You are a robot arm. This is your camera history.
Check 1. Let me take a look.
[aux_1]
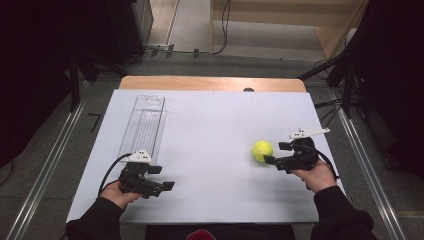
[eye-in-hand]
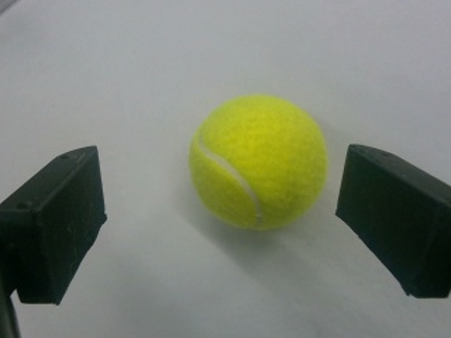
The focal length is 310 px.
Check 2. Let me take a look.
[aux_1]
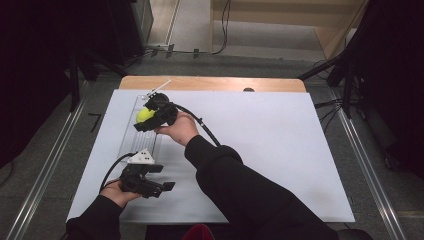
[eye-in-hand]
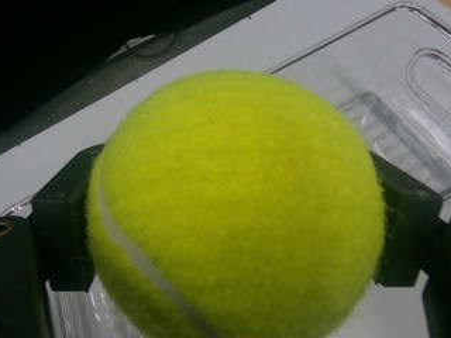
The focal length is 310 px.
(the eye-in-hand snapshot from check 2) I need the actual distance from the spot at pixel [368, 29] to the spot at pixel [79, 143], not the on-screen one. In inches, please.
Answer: 10.5
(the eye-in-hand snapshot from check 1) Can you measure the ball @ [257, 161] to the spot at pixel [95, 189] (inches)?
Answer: 2.4
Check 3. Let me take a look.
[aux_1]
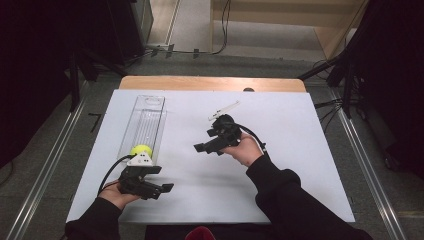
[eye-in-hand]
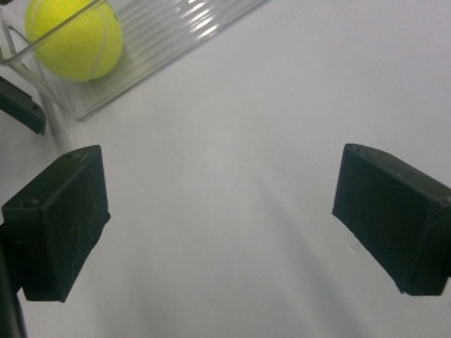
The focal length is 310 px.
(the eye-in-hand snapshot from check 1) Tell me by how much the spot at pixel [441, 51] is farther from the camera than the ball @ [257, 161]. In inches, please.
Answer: 3.3
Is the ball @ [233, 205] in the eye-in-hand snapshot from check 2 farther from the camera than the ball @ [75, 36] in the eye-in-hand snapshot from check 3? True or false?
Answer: false
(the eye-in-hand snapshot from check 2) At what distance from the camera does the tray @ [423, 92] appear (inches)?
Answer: 9.1
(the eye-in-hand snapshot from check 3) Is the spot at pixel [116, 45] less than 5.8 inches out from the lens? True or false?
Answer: false
